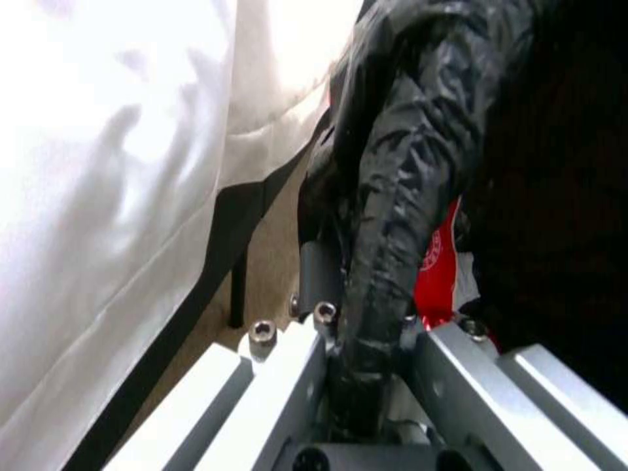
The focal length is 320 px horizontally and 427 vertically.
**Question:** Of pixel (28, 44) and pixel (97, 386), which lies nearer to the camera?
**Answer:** pixel (28, 44)

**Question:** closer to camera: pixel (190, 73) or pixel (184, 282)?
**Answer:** pixel (190, 73)

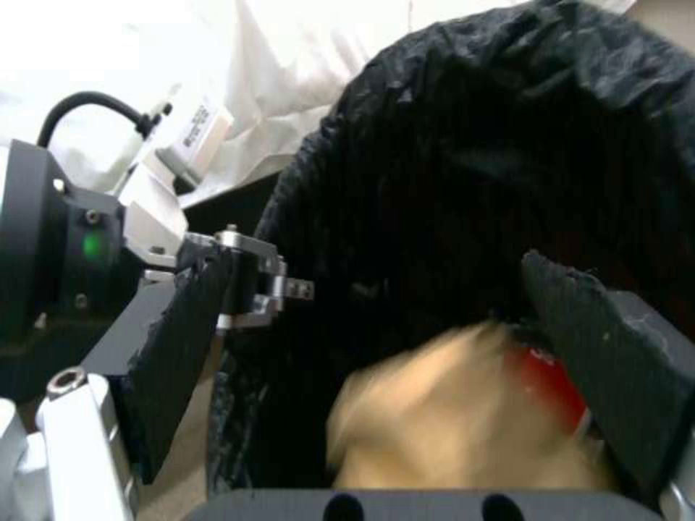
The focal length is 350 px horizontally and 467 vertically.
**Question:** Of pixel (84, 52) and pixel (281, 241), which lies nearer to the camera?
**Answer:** pixel (281, 241)

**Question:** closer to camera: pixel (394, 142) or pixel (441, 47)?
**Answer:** pixel (441, 47)

